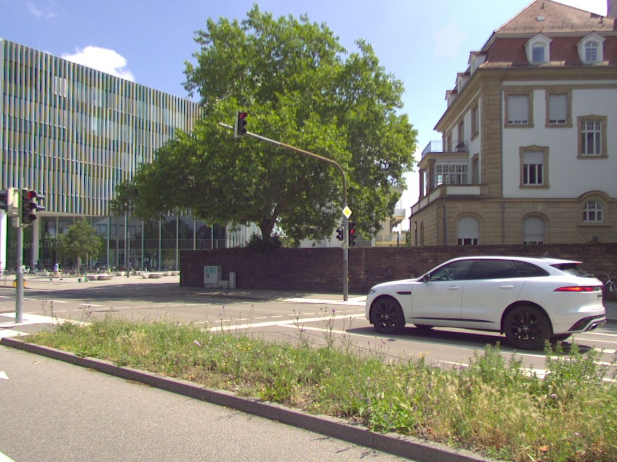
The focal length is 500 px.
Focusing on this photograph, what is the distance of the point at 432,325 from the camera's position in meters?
10.1

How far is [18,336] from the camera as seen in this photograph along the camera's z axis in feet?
30.0

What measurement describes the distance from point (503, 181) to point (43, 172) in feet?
184

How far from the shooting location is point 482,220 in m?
36.3

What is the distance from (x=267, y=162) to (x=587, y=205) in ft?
79.3

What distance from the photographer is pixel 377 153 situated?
26.7 meters

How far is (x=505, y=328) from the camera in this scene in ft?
29.9

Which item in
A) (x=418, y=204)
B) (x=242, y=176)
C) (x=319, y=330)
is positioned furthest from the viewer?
(x=418, y=204)

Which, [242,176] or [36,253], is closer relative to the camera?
[242,176]

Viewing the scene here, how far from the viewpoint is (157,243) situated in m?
71.2

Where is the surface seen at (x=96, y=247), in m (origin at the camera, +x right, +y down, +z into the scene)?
(-22.19, 1.70, 52.66)

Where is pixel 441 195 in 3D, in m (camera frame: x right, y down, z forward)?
(9.58, -2.49, 36.45)

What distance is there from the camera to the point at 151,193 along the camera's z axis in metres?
26.0

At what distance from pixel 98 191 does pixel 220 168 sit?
52.4 metres

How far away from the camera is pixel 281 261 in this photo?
92.8 ft

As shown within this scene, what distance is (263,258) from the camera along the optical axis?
29.0 m

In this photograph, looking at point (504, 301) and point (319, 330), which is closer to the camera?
point (504, 301)

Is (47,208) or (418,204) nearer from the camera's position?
(418,204)

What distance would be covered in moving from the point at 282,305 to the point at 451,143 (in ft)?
107

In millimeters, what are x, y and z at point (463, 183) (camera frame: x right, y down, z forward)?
(13072, -3853, 42477)

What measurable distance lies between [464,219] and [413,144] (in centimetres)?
968

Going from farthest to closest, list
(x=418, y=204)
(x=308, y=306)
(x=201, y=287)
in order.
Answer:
(x=418, y=204)
(x=201, y=287)
(x=308, y=306)

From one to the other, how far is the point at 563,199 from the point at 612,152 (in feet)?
15.9
